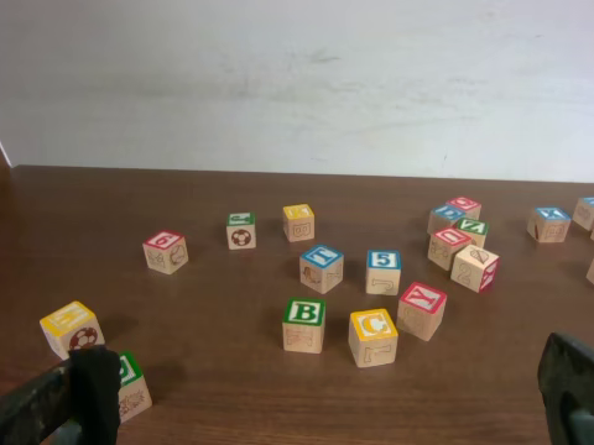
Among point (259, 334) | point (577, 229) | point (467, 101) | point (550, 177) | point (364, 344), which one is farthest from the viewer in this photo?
point (550, 177)

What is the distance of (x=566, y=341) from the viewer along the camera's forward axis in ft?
0.265

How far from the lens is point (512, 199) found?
1.775 ft

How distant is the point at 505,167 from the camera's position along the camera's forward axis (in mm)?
589

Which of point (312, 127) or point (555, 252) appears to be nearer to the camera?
point (555, 252)

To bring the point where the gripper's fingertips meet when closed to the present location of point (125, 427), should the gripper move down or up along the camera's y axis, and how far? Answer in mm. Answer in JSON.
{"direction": "down", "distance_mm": 102}

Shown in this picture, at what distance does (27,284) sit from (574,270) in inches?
21.95

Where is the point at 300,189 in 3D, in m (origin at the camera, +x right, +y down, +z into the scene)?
(0.005, -0.048, 0.586)

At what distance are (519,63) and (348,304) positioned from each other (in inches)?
16.01

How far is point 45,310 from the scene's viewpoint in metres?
0.377

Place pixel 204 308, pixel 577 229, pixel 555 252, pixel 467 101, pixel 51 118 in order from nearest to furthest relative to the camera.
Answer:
pixel 204 308, pixel 555 252, pixel 577 229, pixel 467 101, pixel 51 118

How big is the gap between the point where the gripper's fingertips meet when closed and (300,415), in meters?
0.203

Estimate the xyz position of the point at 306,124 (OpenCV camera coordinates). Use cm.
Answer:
(1.5, -14.6, 59.8)

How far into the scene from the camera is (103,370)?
8.7 cm

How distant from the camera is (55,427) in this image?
0.239 ft

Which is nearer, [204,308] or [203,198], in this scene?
[204,308]

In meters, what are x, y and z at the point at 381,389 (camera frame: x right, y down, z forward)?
(0.062, 0.122, 0.288)

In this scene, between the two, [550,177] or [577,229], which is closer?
[577,229]

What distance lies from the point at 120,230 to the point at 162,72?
246 mm

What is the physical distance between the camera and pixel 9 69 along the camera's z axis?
0.620m

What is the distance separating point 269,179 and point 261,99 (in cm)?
11.8

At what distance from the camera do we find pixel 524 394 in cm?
27.8

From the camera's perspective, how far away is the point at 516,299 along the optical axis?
1.200ft

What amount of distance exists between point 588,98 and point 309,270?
1.522ft

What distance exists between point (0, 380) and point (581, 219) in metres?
0.606

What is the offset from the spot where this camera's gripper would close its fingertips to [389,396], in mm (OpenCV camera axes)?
(62, 90, 187)

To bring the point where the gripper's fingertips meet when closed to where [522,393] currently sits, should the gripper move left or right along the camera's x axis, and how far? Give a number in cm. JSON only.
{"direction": "right", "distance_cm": 15.9}
